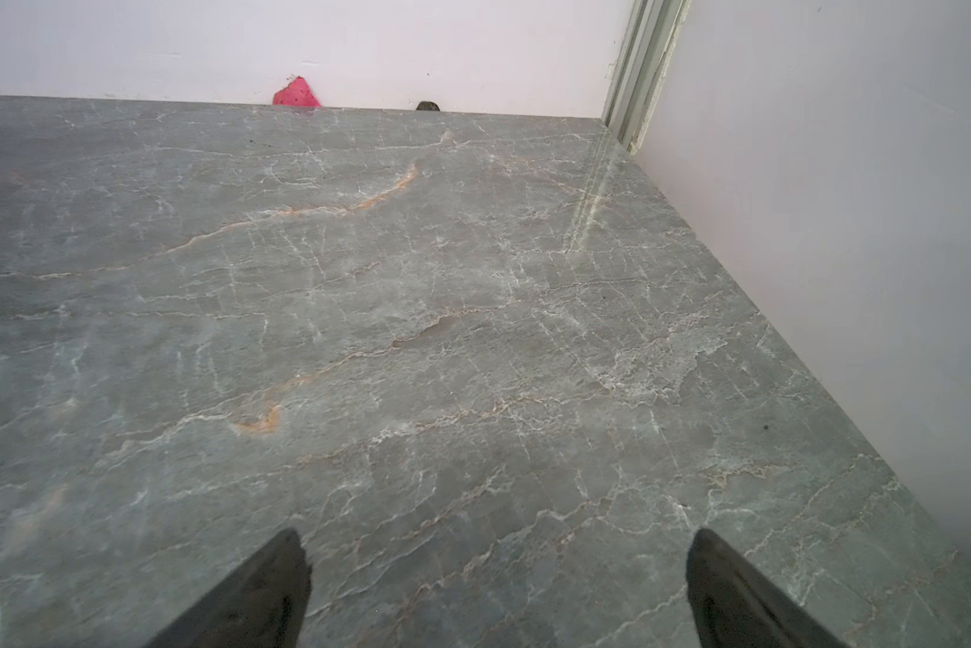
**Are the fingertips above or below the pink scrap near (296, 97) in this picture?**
below

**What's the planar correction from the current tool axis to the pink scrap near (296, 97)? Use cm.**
17.8 left, then 10.4 up

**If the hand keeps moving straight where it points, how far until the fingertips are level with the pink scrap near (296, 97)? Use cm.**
33.6

